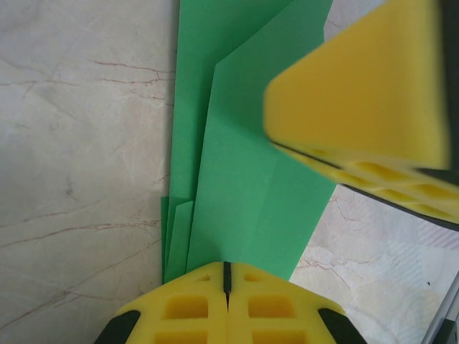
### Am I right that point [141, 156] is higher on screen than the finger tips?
yes

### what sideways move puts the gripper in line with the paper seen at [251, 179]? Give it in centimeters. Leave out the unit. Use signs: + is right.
0.9

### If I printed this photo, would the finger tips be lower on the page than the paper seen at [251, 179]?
yes

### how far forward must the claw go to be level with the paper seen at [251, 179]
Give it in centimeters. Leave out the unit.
2.4

